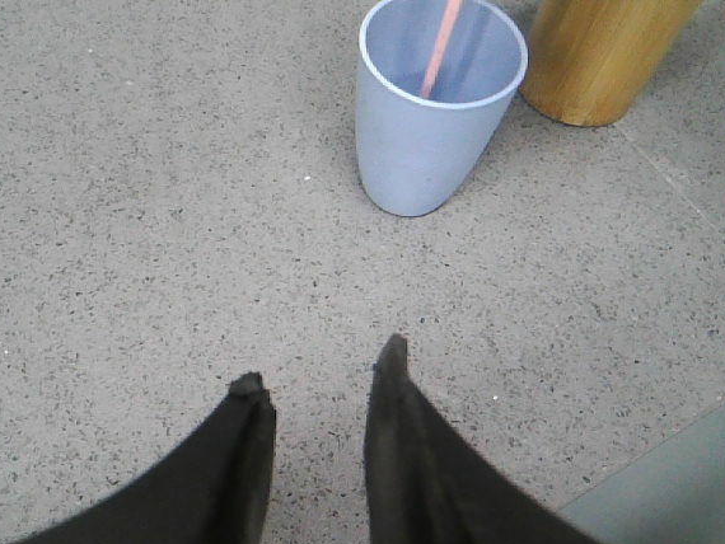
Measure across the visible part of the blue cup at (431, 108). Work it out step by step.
Actual size ~ 7.1 cm
Edge pixels: (356, 108), (506, 108)
Apparent size = 506 - 356 = 150 px
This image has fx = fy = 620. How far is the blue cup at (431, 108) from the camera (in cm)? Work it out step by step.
Depth = focal length * actual size / apparent size = 620 * 7.1 / 150 = 29.3 cm
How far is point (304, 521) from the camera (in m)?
0.29
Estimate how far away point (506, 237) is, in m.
0.37
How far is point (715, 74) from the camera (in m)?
0.45
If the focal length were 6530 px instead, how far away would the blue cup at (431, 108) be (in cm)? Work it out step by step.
Depth = focal length * actual size / apparent size = 6530 * 7.1 / 150 = 309.1 cm
